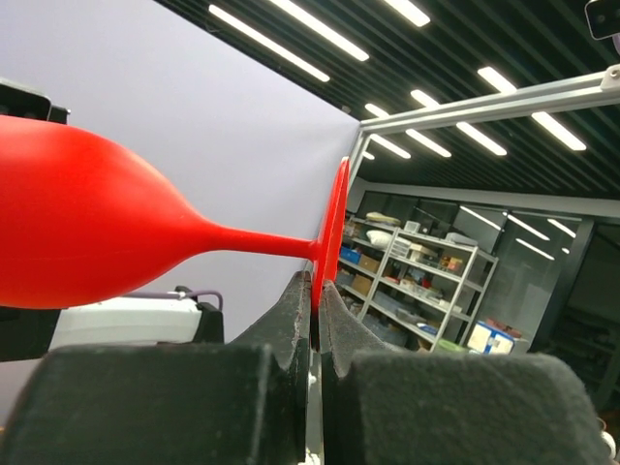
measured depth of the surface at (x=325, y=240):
0.138 meters
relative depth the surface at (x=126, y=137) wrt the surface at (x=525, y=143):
-2.565 meters
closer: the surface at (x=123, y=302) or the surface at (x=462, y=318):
the surface at (x=123, y=302)
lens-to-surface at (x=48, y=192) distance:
0.123 meters
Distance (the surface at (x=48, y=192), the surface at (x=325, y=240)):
0.094 meters
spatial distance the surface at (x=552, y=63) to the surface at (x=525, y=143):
1.255 meters
